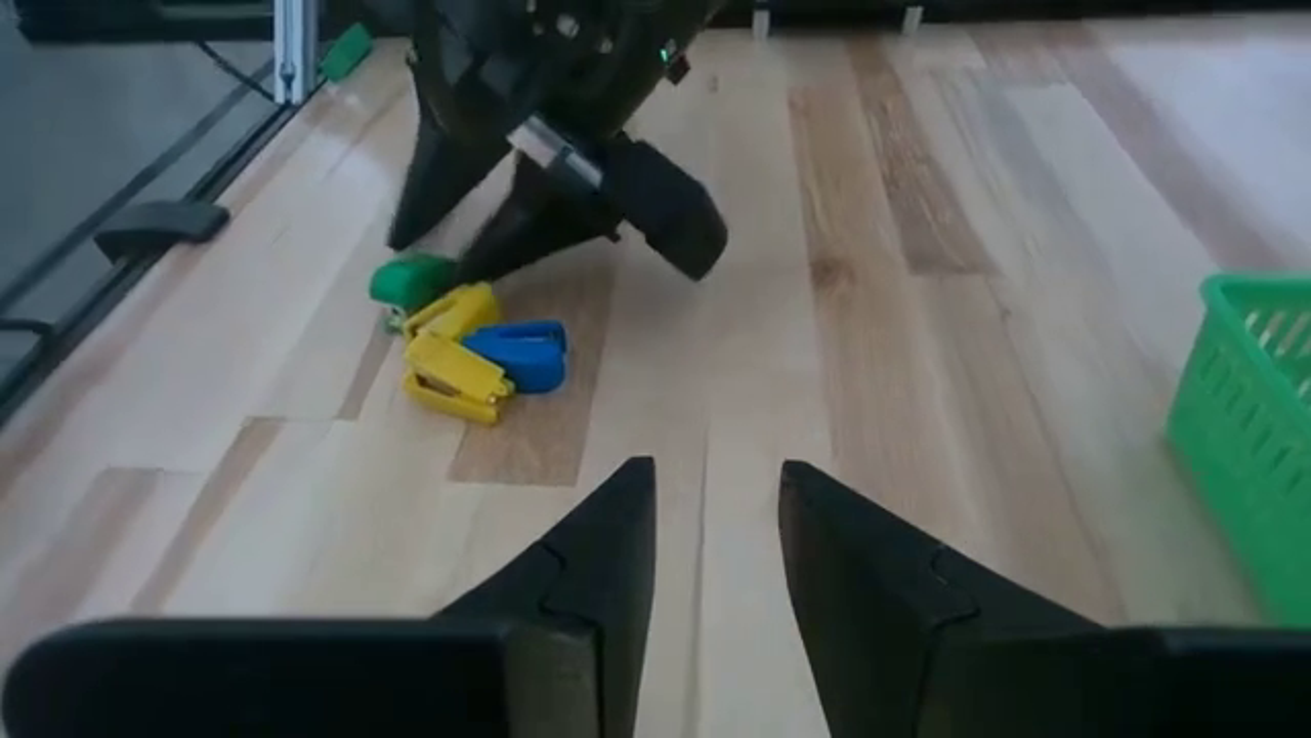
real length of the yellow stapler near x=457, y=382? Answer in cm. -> Roughly 4.0 cm
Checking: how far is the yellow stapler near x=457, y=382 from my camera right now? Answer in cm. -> Roughly 24.2 cm
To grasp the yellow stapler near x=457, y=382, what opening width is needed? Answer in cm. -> Roughly 2.7 cm
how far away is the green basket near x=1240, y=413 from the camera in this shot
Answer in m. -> Roughly 0.187 m
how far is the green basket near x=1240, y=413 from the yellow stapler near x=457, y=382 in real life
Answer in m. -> Roughly 0.243 m
